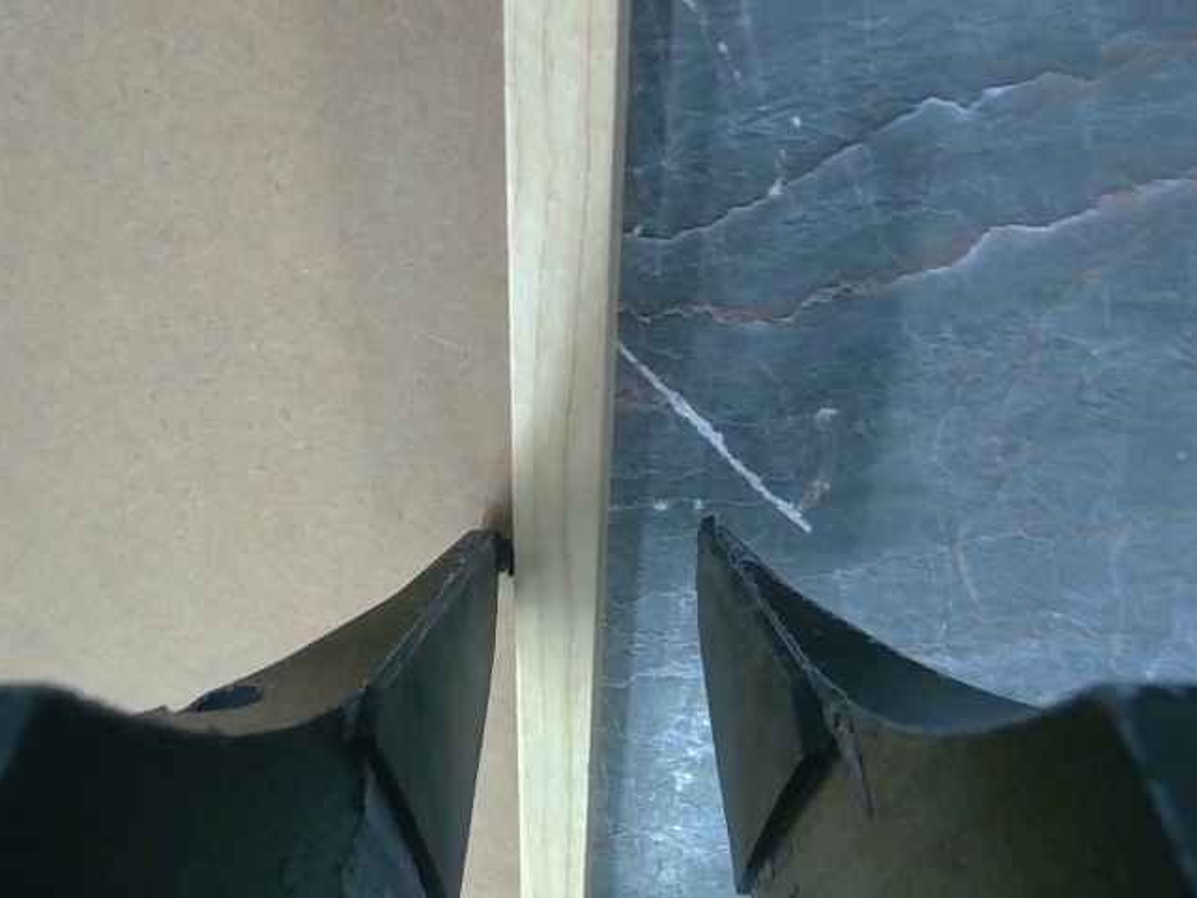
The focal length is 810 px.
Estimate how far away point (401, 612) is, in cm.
9.9
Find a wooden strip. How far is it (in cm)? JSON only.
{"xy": [556, 111], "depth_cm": 11.4}
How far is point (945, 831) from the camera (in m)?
0.048
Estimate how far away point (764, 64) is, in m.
0.118
